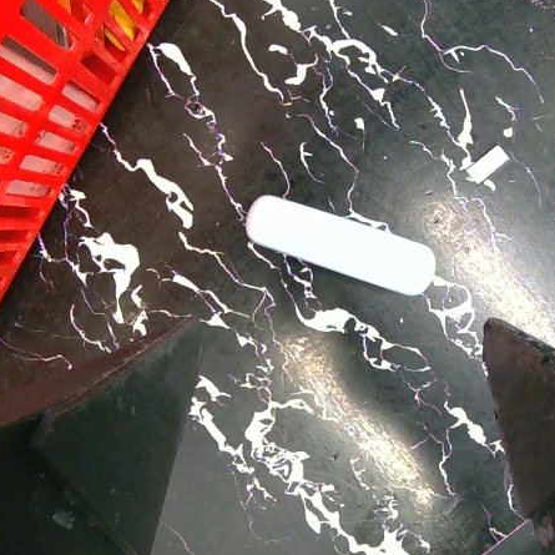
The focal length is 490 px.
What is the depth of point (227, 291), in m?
0.30
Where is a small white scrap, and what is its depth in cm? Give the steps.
Position in the image: (488, 166)
Opposite edges: (470, 180), (503, 151)
Apparent span = sqrt((503 - 470)^2 + (180 - 151)^2) = 44 px
True span: about 2.7 cm
Depth = focal length * true span / apparent span = 490 * 2.7 / 44 = 30.1 cm
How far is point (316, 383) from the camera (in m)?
0.30
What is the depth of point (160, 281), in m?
0.30
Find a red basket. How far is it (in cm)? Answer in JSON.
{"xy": [20, 150], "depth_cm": 23.5}
